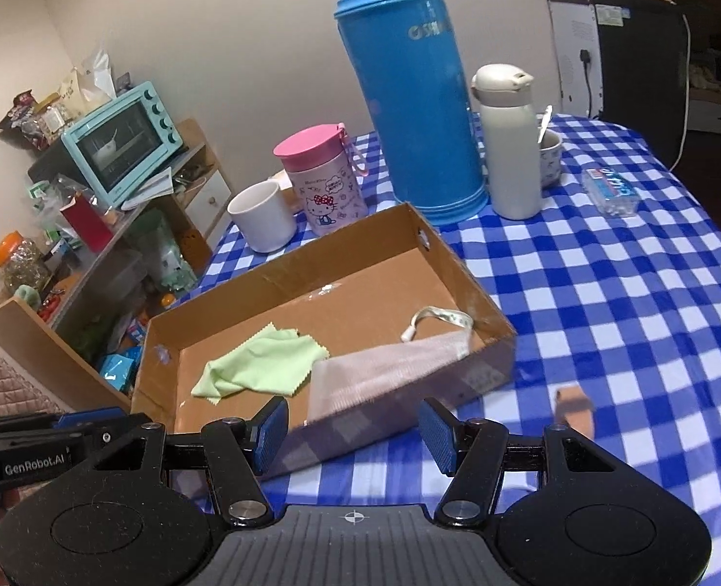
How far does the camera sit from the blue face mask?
blue face mask not found

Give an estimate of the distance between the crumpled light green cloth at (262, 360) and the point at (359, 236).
170 mm

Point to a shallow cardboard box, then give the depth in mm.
(491, 355), 240 mm

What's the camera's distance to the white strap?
342 mm

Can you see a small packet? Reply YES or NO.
YES

